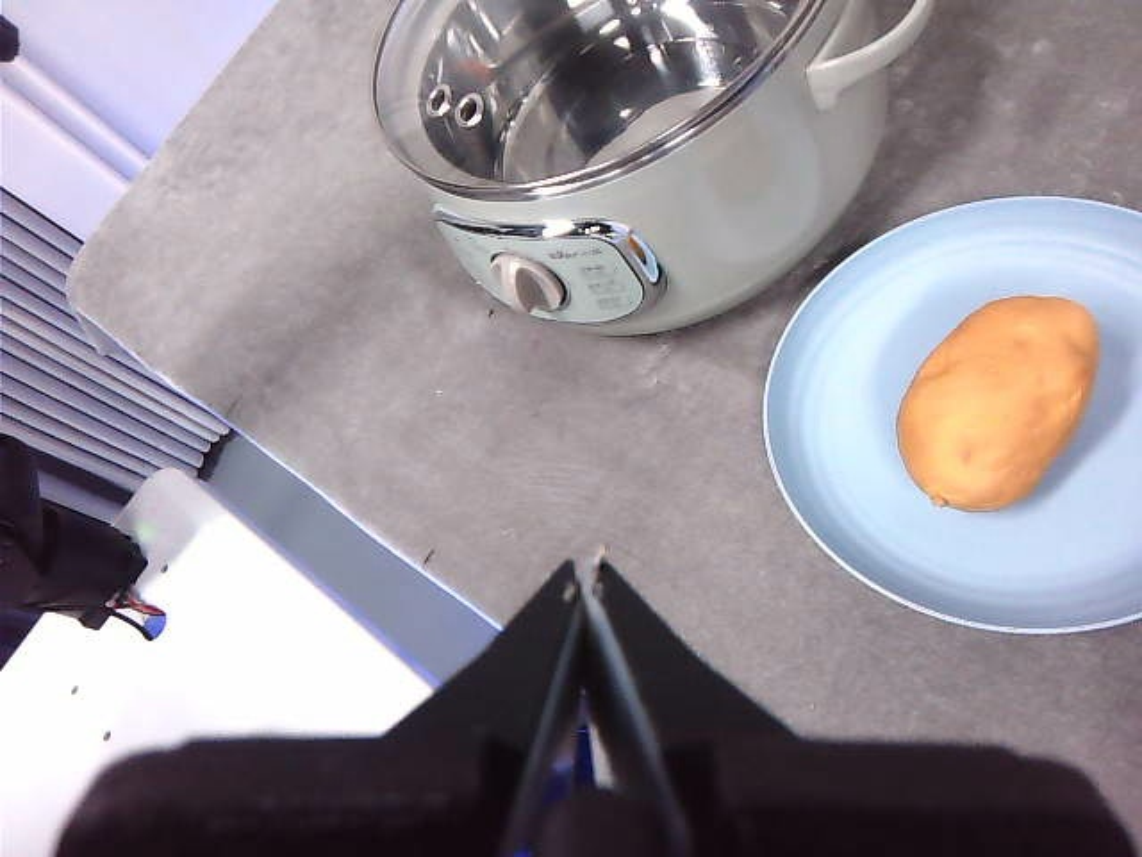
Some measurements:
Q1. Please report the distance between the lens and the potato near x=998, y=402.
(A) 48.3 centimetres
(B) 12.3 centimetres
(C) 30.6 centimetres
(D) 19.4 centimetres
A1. C

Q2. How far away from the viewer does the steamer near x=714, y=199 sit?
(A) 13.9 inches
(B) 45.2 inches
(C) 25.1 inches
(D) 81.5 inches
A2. A

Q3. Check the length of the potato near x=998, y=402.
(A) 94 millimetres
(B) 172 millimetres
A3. A

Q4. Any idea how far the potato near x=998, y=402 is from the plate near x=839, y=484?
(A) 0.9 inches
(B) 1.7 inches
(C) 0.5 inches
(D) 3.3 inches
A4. D

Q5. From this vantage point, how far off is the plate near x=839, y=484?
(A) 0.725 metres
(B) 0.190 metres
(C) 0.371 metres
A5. C

